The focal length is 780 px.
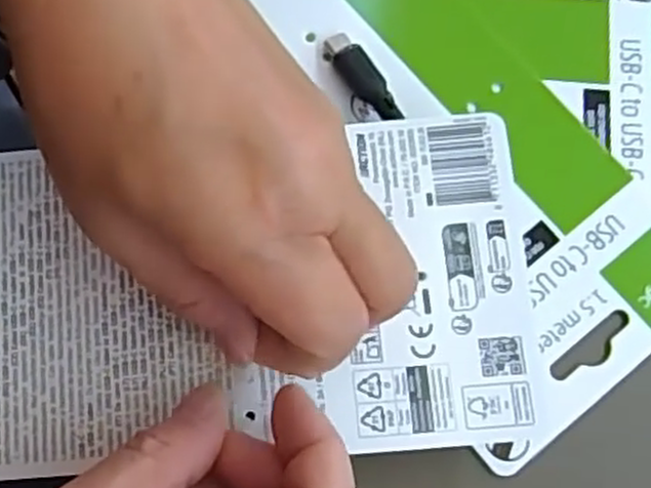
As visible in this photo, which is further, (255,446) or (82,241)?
(82,241)

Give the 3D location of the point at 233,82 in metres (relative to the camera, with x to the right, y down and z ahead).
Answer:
(-0.021, -0.035, 0.176)

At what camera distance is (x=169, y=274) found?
193 millimetres

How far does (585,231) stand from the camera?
10.35 inches

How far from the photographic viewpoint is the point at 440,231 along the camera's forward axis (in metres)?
0.240

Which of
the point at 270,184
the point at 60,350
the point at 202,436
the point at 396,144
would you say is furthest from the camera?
the point at 396,144

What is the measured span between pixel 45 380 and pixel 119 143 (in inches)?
3.48

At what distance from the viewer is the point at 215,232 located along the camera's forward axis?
171mm

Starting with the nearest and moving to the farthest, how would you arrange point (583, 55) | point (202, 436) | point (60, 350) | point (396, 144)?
point (202, 436)
point (60, 350)
point (396, 144)
point (583, 55)

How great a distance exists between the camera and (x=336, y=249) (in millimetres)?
182

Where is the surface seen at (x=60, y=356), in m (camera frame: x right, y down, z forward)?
(-0.079, 0.033, 0.221)

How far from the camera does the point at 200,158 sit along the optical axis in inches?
6.55

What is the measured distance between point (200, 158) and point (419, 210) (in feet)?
0.309

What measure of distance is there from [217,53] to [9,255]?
0.325 feet

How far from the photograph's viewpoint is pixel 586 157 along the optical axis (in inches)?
10.69

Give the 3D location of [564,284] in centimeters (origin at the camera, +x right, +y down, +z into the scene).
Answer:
(7.5, 1.4, 25.7)

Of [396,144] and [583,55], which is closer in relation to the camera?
[396,144]

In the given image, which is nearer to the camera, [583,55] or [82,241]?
[82,241]

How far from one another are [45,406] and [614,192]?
193mm

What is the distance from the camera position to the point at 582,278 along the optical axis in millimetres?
258

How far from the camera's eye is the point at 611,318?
25.6cm

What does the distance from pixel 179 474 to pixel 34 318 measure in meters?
0.070

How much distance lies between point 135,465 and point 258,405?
4.6 cm
